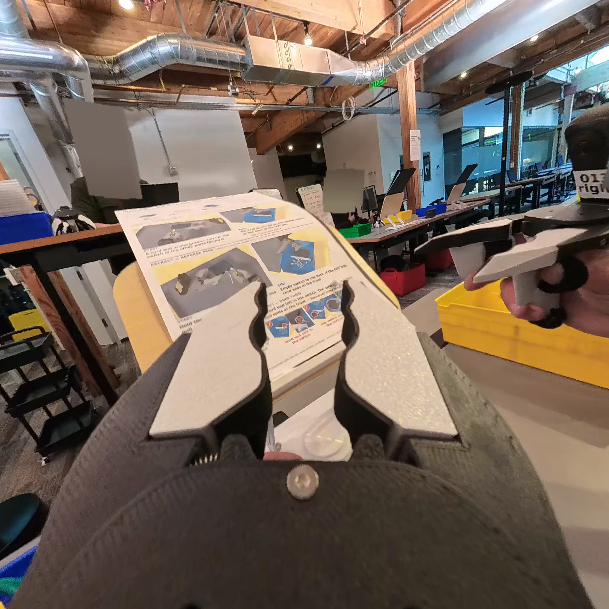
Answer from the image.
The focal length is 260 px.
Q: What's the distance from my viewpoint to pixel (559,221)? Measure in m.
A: approximately 0.235m
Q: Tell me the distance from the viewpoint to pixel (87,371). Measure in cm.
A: approximately 207.4cm
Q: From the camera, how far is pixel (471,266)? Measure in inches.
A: approximately 11.9in
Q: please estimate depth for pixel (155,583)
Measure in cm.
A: approximately 3.8cm
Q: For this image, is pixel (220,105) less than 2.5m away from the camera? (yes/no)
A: no
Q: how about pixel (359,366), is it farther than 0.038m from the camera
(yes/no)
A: yes
